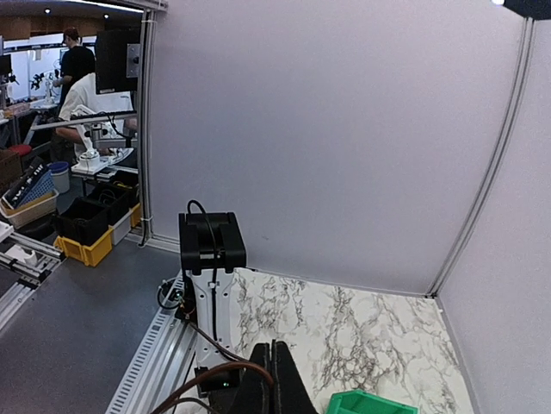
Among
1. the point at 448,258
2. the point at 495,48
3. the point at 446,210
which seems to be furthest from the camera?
the point at 448,258

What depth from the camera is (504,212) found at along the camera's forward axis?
64.2 centimetres

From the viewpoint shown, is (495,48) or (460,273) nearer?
(495,48)

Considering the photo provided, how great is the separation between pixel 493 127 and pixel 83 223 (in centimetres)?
119.1

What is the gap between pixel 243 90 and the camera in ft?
2.41

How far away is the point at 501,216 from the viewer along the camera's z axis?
2.141 feet

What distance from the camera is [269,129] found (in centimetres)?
77.1

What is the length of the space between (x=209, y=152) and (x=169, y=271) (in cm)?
36.7

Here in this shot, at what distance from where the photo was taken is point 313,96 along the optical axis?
717 millimetres

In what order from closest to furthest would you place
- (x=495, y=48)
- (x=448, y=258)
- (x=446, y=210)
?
(x=495, y=48), (x=446, y=210), (x=448, y=258)

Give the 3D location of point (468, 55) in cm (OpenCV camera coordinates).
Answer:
(53.6, -39.8, 60.0)

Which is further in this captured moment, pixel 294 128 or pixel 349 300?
pixel 349 300

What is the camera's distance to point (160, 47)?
2.293ft

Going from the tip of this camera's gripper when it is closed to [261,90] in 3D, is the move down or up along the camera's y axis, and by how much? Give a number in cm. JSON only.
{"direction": "up", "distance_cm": 34.6}

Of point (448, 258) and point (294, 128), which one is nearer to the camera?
point (294, 128)

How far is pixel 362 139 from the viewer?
0.75m

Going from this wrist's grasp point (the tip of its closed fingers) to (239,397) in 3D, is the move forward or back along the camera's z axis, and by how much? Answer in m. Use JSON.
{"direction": "back", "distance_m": 0.032}

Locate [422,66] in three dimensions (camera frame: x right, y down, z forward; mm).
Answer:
(396, -355, 640)

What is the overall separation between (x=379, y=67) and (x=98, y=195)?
0.94 metres

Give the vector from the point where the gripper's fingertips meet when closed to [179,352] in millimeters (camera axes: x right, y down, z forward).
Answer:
(-203, 282, 504)

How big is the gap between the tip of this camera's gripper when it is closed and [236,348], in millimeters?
617

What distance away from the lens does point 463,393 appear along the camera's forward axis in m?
0.54

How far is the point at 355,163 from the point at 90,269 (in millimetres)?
826

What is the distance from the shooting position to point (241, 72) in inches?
28.04

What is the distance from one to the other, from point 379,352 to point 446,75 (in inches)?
29.32

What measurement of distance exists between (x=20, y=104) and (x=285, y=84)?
3902mm

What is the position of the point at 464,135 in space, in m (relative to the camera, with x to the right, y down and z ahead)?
(0.553, -0.194, 0.698)
